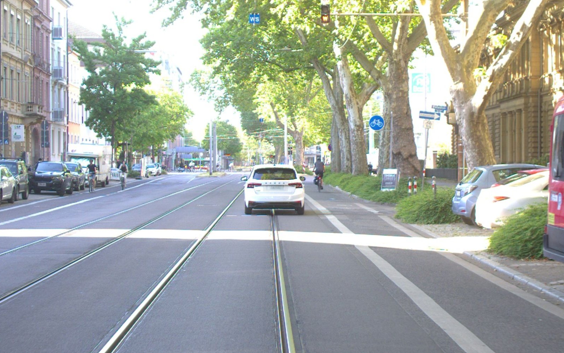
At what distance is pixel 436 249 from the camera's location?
22.8m

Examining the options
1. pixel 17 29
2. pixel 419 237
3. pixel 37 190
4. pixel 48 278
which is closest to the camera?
pixel 48 278

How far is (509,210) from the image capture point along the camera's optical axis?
23.2 metres

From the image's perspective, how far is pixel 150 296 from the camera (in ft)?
43.8

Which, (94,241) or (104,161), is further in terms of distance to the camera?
(104,161)

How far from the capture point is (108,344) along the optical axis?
10159 mm

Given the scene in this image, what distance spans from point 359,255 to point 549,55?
169 ft

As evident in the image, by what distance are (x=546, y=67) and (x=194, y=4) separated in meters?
26.2

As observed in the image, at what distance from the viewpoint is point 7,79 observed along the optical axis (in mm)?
75838

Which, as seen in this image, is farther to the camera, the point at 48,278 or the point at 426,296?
the point at 48,278

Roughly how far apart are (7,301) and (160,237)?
34.7 feet

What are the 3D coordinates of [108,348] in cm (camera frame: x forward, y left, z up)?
(980, 141, -139)

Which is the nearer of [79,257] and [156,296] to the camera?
[156,296]

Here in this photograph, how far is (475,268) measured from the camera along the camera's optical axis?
18639 mm

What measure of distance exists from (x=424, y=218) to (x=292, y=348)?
21435mm

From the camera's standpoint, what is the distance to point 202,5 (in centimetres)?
5263

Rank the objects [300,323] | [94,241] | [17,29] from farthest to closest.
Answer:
[17,29]
[94,241]
[300,323]

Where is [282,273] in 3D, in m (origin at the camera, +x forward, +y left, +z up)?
(16.23, 0.00, -1.30)

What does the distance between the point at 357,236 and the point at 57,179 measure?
3747 centimetres

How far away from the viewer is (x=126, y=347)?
33.3 feet

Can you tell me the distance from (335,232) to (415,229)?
9.64 feet

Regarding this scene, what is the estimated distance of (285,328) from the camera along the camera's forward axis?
1102 cm

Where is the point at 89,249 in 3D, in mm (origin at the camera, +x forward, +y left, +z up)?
(20485, 3281, -1230)
